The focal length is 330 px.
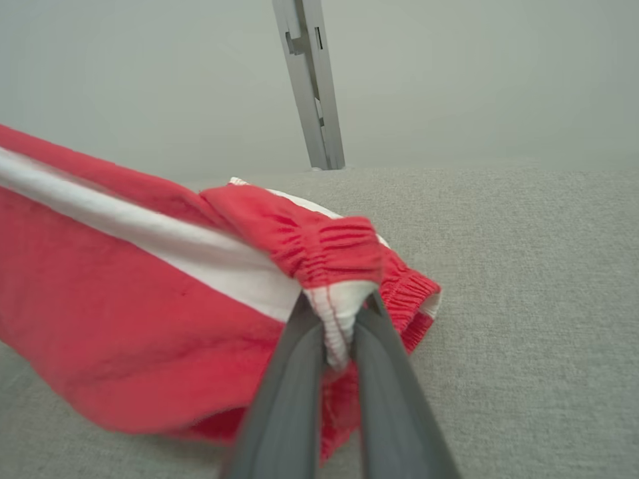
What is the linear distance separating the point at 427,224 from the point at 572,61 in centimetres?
49.7

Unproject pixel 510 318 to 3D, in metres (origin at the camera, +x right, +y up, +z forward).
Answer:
(0.111, -0.046, 0.185)

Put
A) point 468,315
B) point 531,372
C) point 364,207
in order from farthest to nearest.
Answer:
point 364,207 → point 468,315 → point 531,372

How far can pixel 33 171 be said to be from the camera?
139mm

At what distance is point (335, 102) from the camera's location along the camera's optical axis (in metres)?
0.637

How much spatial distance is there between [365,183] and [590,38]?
48.3 cm

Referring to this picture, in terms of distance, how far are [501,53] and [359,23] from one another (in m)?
0.244

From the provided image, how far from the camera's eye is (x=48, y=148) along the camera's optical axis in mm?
142

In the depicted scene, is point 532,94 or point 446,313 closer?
point 446,313

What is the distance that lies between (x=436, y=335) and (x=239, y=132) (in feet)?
2.119

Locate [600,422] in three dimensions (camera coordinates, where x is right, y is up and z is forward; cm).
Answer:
(12.5, -8.2, 13.7)

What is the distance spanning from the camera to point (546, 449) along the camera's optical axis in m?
0.135

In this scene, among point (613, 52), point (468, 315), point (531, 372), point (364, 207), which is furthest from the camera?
point (613, 52)

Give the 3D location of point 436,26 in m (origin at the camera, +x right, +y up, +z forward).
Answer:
(0.193, 0.352, 0.526)

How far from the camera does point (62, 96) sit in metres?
0.741

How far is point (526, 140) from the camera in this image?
0.602 meters

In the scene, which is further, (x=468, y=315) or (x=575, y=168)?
(x=575, y=168)

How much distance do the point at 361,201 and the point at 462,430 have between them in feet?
0.694

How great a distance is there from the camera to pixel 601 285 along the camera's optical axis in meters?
0.191

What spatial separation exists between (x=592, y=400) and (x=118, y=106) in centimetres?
90.2

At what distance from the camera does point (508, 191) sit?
0.958ft

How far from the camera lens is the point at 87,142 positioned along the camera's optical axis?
0.807m

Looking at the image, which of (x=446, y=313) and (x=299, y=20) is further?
(x=299, y=20)
